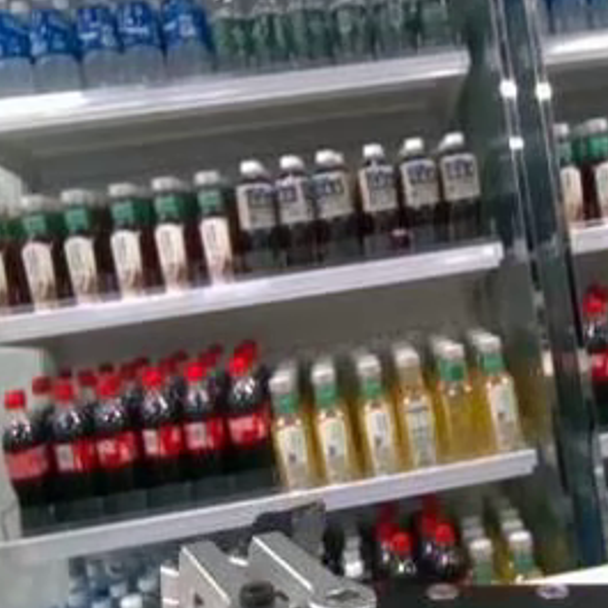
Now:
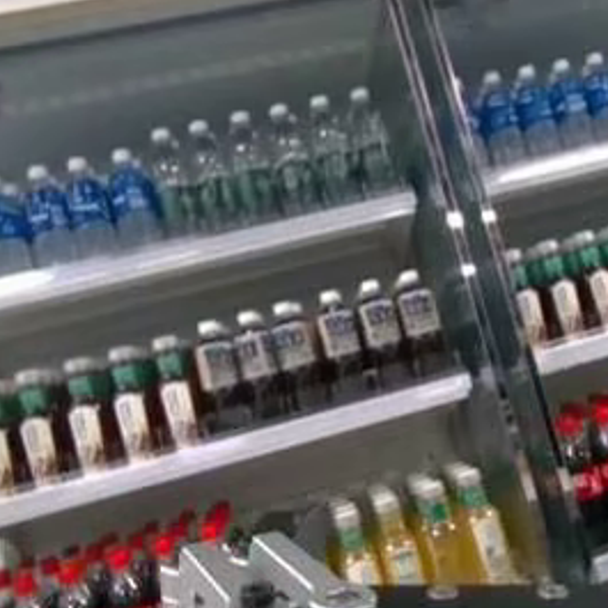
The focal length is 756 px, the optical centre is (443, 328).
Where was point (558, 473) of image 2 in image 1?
[577, 352]
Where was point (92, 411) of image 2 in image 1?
[133, 237]
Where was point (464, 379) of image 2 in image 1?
[496, 249]
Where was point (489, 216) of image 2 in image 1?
[543, 87]
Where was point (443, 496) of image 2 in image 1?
[463, 360]
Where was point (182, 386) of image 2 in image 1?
[221, 223]
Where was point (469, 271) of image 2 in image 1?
[515, 141]
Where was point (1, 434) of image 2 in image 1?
[45, 249]
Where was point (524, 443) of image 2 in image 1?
[547, 319]
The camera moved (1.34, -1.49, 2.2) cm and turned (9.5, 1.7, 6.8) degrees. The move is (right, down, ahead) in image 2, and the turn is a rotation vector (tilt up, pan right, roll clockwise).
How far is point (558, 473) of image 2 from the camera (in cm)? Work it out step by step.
In image 1: (577, 352)
Lens distortion: small
With the camera's turn undone = (577, 352) rotated by (-9.5, -1.7, -6.8) degrees = (566, 464)
Parallax in y = 464 - 473 = -9 px, too small to triangulate
Estimated depth ~ 118.8 cm
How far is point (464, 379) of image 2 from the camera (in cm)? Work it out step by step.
In image 1: (496, 249)
Lens distortion: small
With the camera's turn undone = (496, 249) rotated by (-9.5, -1.7, -6.8) degrees = (471, 370)
Parallax in y = 370 - 379 = -9 px, too small to triangulate
Estimated depth ~ 128.4 cm
